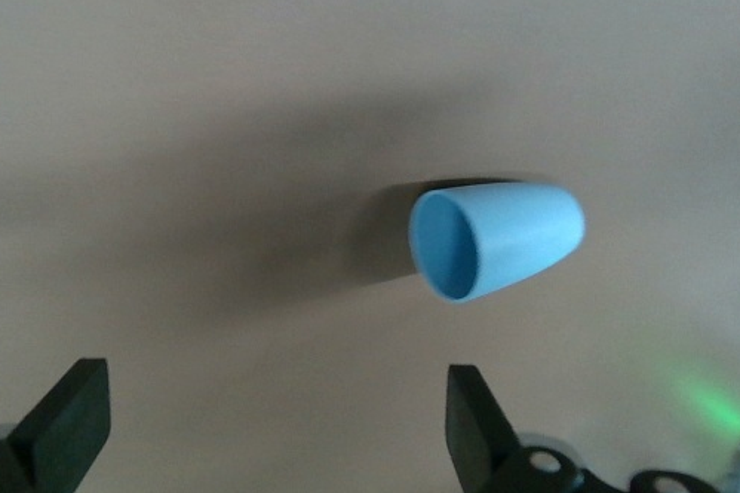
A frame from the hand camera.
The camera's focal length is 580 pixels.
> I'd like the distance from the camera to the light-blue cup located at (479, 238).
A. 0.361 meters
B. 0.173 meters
A
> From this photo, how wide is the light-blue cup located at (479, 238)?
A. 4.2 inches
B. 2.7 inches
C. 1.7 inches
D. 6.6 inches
B
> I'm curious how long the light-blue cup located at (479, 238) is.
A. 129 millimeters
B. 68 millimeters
A
